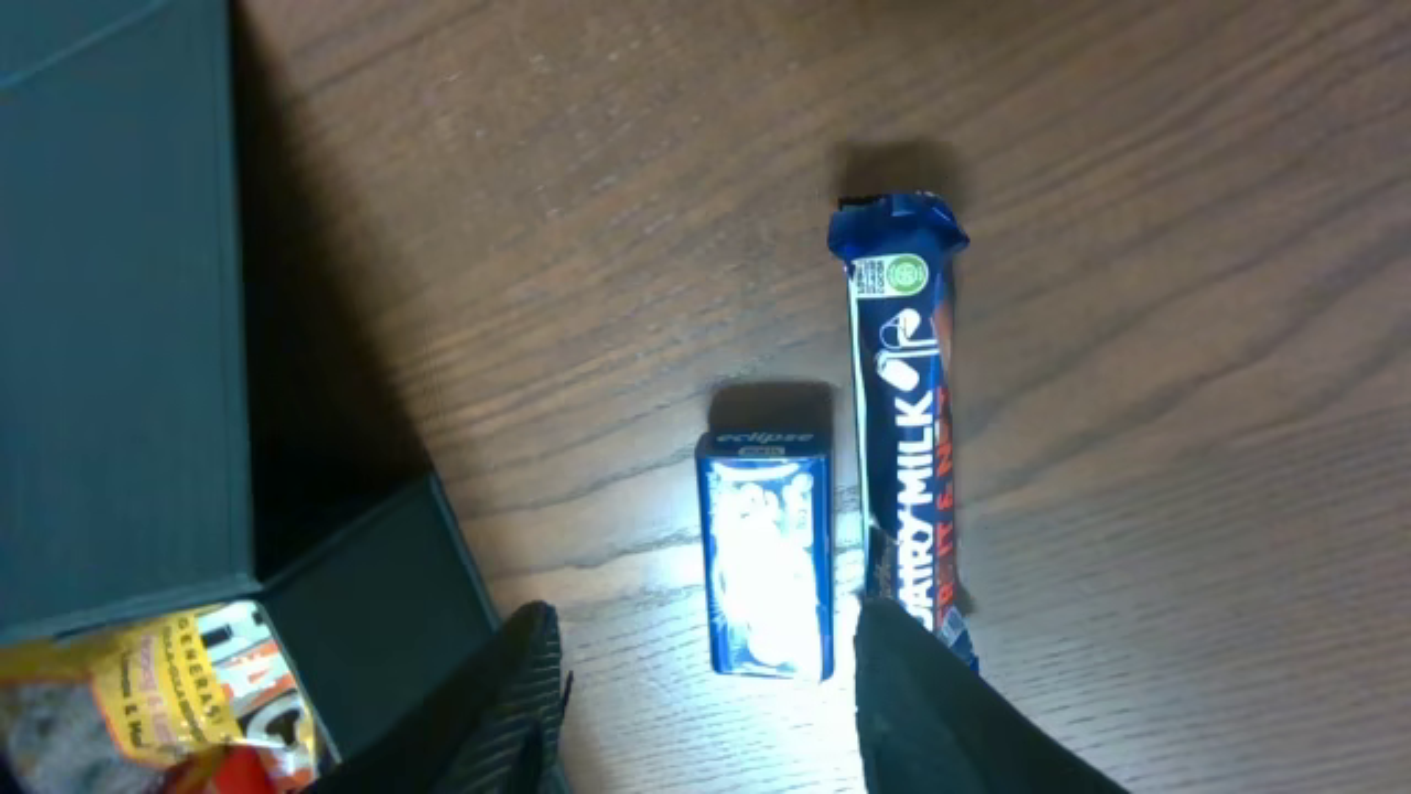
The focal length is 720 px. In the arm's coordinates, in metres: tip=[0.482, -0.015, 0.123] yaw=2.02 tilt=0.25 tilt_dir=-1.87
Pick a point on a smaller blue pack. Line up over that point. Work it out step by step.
Smaller blue pack: pixel (761, 470)
Spot straight below the gripper: (779, 399)
Error right in the picture: about -0.002 m
Error up in the picture: about -0.017 m
Picture right, in the arm's axes = (cos(yaw), sin(yaw)) = (cos(2.02), sin(2.02)) = (-0.434, 0.901)
Picture up, in the arm's axes = (-sin(yaw), cos(yaw)) = (-0.901, -0.434)
Move = error right * picture right + error up * picture up = -0.002 * (-0.434, 0.901) + (-0.017) * (-0.901, -0.434) = (0.016, 0.006) m
Goal = tip + move = (0.482, -0.015) + (0.016, 0.006) = (0.498, -0.009) m
Distance to move = sqrt(0.016^2 + 0.006^2) = 0.017 m
Already lined up (within 0.02 m)? 0.017 < 0.02, so yes
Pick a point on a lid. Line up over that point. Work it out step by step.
Lid: pixel (124, 440)
Spot straight below the gripper: (779, 399)
Error right in the picture: about -0.178 m
Error up in the picture: about -0.006 m
Picture right, in the arm's axes = (cos(yaw), sin(yaw)) = (cos(2.02), sin(2.02)) = (-0.434, 0.901)
Picture up, in the arm's axes = (-sin(yaw), cos(yaw)) = (-0.901, -0.434)
Move = error right * picture right + error up * picture up = -0.178 * (-0.434, 0.901) + (-0.006) * (-0.901, -0.434) = (0.083, -0.158) m
Goal = tip + move = (0.482, -0.015) + (0.083, -0.158) = (0.565, -0.173) m
Distance to move = sqrt(0.083^2 + (-0.158)^2) = 0.178 m
Already lined up (within 0.02 m)? 0.178 >= 0.02, so no
